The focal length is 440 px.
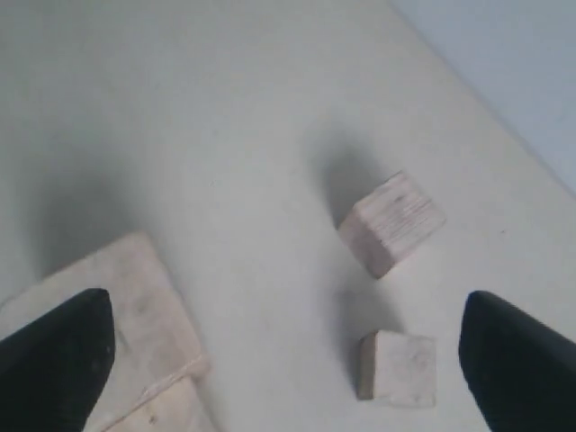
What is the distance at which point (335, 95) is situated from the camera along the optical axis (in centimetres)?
41.2

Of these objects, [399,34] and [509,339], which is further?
[399,34]

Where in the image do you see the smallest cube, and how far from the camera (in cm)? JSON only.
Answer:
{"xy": [396, 364], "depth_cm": 27.7}

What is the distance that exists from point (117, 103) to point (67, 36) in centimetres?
9.0

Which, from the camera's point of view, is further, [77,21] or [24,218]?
[77,21]

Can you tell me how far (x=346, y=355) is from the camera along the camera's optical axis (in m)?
0.316

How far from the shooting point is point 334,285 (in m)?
0.336

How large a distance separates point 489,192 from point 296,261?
0.180 metres

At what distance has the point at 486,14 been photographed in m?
0.389

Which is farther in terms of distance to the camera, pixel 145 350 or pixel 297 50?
pixel 297 50

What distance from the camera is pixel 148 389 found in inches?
8.75

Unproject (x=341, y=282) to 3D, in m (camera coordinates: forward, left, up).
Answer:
(0.338, -0.042, -0.063)

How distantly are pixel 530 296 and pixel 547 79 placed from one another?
0.177 metres

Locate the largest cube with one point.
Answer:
(116,324)

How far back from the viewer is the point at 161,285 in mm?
250

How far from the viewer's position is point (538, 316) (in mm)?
343

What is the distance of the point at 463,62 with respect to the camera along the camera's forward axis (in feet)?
1.413

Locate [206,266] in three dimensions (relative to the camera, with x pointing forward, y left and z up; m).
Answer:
(0.333, 0.060, -0.051)

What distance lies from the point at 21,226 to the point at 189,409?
0.198m
